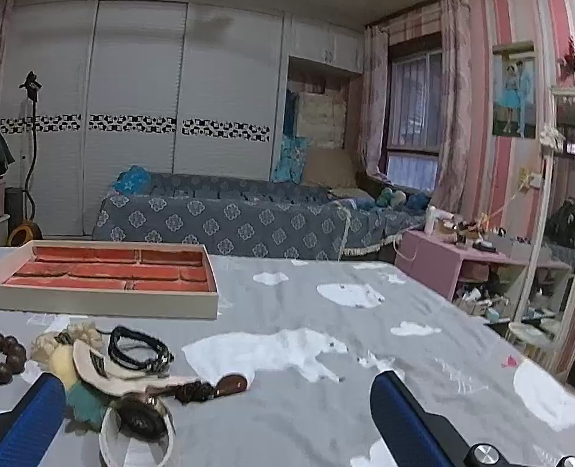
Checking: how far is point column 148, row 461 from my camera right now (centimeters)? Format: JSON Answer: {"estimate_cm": 21}
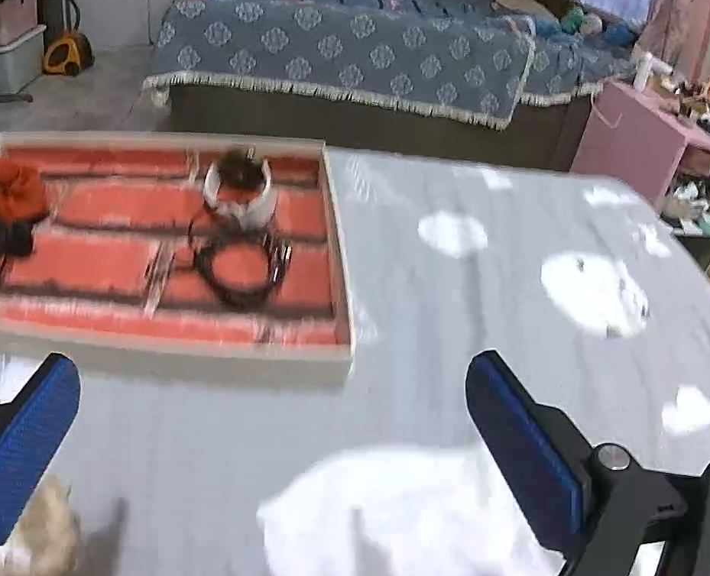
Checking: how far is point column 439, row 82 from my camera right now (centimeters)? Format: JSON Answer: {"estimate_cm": 153}
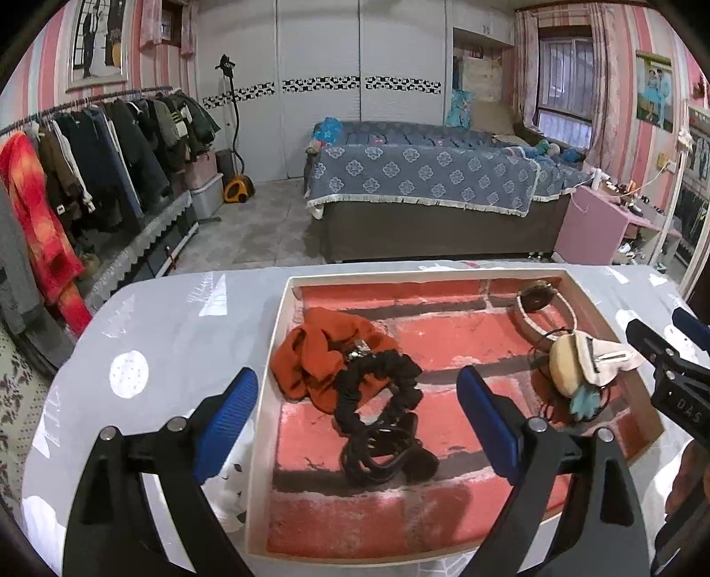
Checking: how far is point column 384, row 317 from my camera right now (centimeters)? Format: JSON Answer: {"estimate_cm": 27}
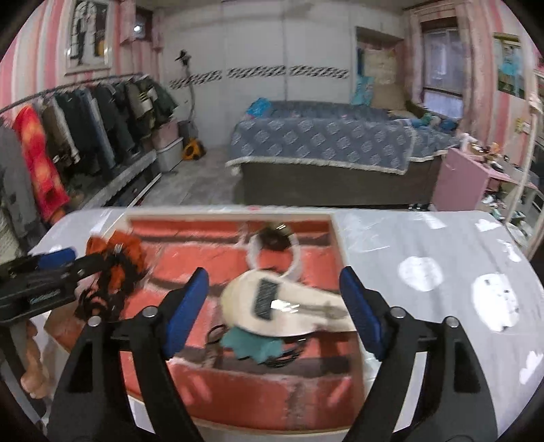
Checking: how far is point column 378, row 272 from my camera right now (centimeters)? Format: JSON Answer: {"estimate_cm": 22}
